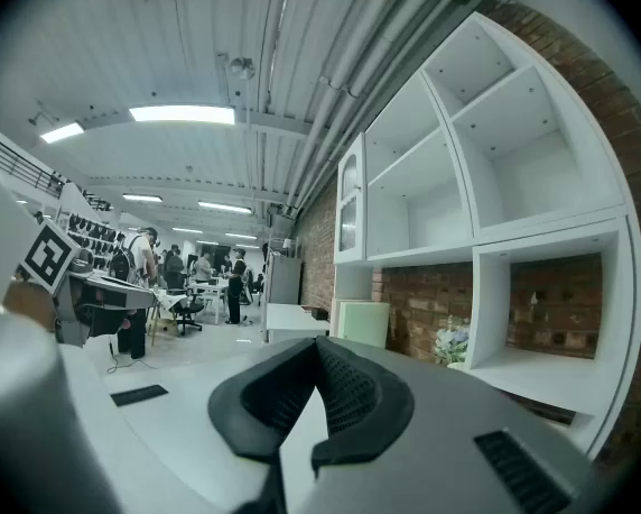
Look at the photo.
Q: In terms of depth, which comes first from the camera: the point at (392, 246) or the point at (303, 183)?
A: point at (392, 246)
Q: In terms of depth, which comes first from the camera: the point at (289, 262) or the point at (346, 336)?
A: point at (346, 336)
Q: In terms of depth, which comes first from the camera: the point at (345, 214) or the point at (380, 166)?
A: point at (380, 166)
